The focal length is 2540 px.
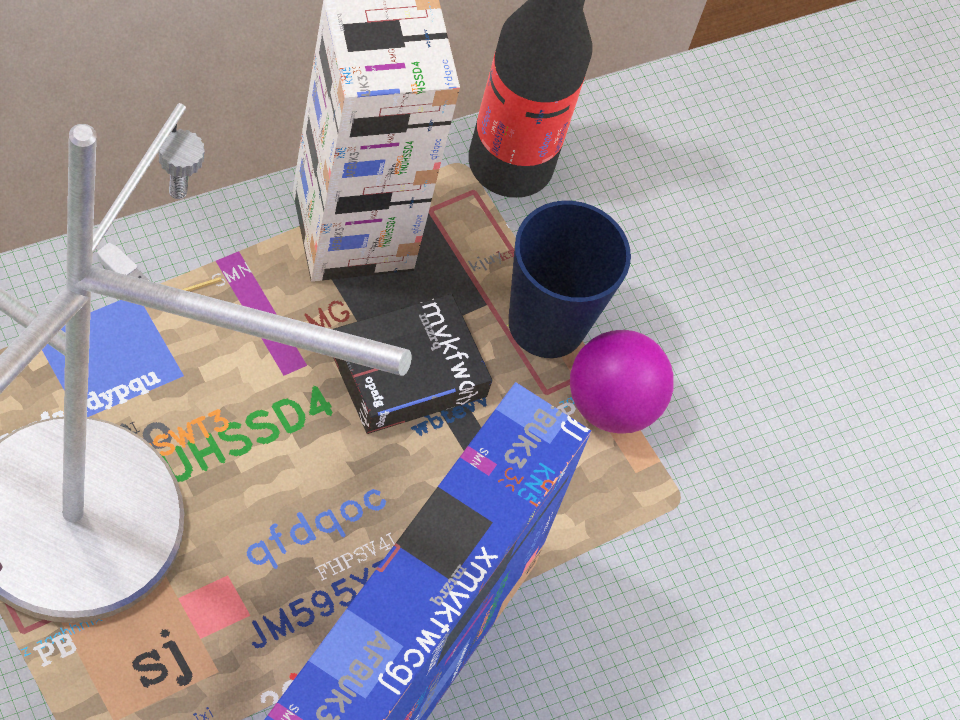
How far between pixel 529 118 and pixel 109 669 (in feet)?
1.450

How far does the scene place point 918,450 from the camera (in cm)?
167.8

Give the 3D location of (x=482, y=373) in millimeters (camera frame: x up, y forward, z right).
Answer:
(-9, 1628, 2)

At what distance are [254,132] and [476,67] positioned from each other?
23.0cm

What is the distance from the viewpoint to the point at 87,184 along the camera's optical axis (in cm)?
121.5

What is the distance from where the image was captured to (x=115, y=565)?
1.538 m

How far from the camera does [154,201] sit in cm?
240.1

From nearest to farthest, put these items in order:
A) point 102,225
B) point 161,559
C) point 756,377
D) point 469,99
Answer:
point 102,225 → point 161,559 → point 756,377 → point 469,99

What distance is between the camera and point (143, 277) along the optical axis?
1.645 meters

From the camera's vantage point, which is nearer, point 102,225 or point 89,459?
point 102,225

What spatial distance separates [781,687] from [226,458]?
14.78 inches

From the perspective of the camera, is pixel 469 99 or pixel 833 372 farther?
pixel 469 99

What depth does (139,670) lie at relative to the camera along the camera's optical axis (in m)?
1.524

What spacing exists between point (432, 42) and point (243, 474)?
0.300 m

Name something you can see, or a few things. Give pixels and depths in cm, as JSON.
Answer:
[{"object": "box", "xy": [432, 371], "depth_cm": 162.3}, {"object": "plug", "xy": [118, 261], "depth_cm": 164.6}]

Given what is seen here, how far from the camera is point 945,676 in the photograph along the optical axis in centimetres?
160.3

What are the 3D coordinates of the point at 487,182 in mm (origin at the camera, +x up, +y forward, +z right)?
(120, 1719, 5)

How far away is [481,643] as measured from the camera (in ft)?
5.137
